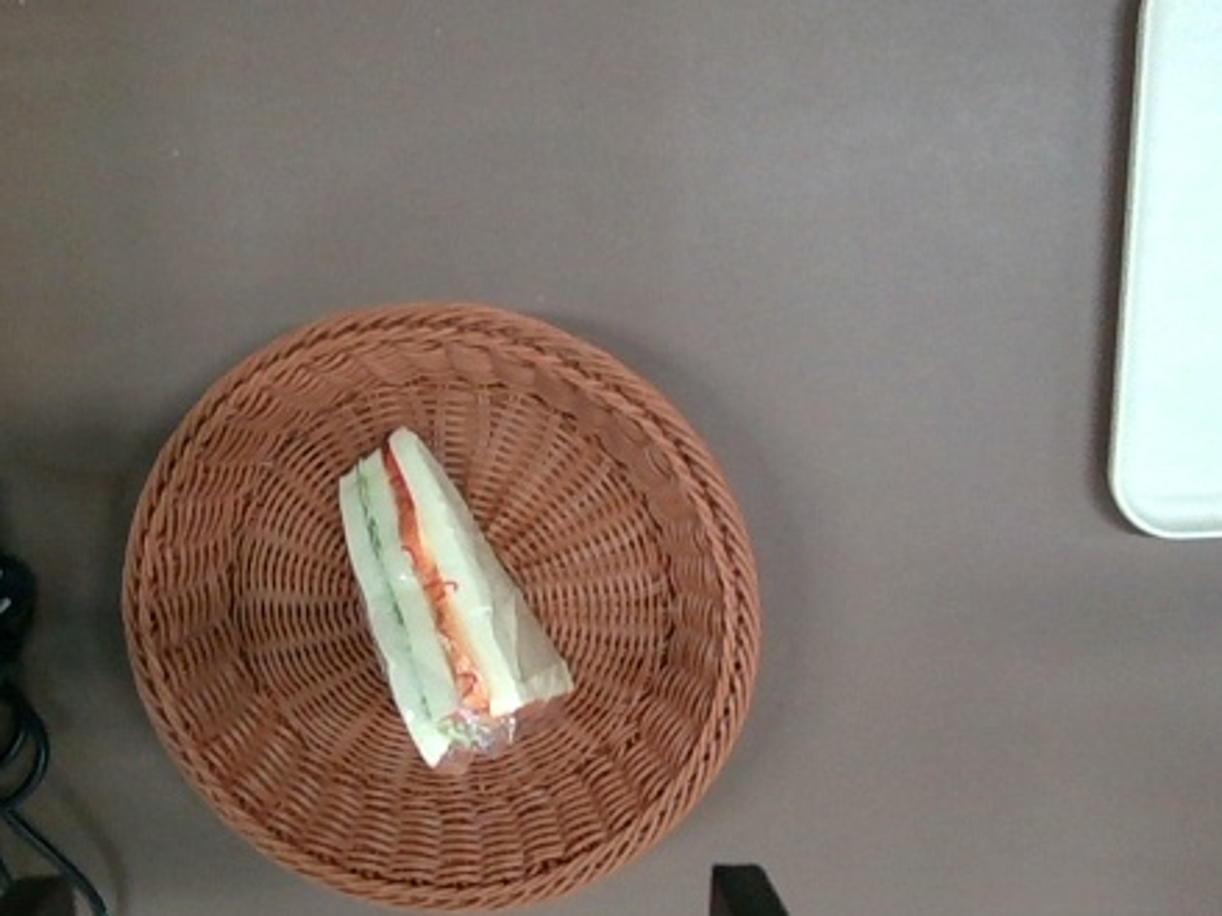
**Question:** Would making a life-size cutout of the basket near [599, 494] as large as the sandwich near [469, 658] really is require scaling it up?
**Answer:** no

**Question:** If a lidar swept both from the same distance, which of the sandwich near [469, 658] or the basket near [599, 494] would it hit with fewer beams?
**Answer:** the sandwich

